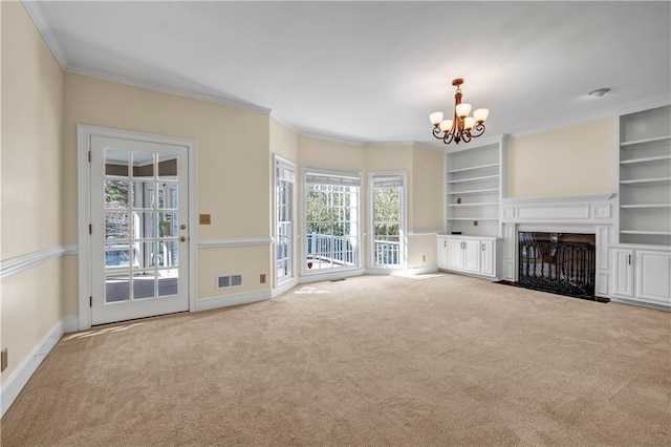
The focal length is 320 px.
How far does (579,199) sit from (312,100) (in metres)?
4.12

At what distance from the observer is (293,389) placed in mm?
2121

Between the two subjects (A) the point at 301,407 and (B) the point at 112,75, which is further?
(B) the point at 112,75

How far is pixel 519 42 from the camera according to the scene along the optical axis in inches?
109

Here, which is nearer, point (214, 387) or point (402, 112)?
point (214, 387)

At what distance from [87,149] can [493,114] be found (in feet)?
16.8

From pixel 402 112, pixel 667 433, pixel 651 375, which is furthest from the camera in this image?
pixel 402 112

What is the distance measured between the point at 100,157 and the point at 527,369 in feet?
14.3

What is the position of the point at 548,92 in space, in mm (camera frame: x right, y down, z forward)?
(2578, -1577, 3904)

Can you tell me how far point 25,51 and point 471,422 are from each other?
3805mm

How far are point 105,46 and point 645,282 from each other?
645 centimetres

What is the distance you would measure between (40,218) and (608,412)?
4202 millimetres

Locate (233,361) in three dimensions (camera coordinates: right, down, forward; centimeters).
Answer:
(-80, 109, 254)

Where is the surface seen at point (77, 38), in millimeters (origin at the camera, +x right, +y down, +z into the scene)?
(-2188, -1567, 2736)

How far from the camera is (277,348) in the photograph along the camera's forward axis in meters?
2.79

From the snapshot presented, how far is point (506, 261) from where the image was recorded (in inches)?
227

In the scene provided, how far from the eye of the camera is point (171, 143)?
3729mm

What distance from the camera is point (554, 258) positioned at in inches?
204

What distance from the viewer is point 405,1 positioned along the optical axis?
7.36 ft

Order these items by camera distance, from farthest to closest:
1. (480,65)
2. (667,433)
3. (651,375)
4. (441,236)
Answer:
1. (441,236)
2. (480,65)
3. (651,375)
4. (667,433)

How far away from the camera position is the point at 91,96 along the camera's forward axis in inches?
130

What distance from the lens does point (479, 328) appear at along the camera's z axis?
329 cm

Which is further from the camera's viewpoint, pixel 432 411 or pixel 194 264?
pixel 194 264
